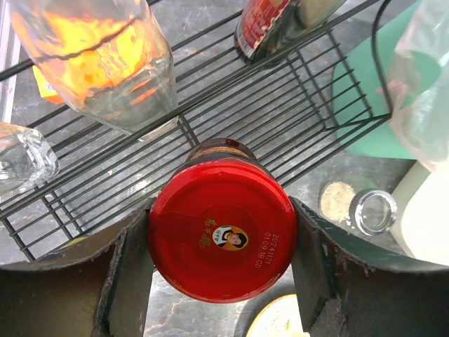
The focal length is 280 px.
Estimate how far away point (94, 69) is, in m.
0.11
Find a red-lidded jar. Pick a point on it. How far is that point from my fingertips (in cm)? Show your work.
Where the fingertips would meet: at (224, 205), depth ≈ 14.9 cm
Red-lidded jar: at (222, 227), depth ≈ 11.5 cm
Ahead = object depth − fingertip depth = 11.5 − 14.9 = -3.4 cm
Right of the fingertips ≈ 0.0 cm
Down from the fingertips ≈ 0.5 cm
Straight-line distance = √(ahead² + right² + down²) = √((-3.4)² + 0.0² + 0.5²) = 3.4 cm
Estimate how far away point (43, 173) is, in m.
0.25
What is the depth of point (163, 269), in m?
0.12
